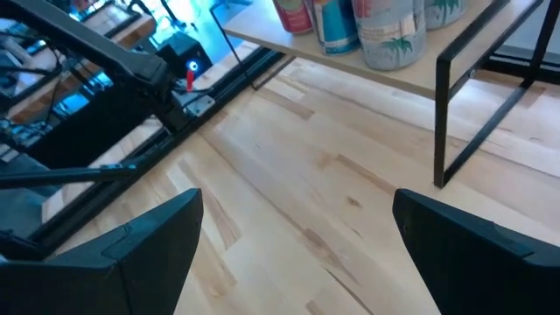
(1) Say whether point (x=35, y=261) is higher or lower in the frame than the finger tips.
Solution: Lower.
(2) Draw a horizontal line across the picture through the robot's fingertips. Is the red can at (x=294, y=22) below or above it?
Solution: Above.
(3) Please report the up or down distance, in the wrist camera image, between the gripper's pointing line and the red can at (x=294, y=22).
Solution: 87 mm up.
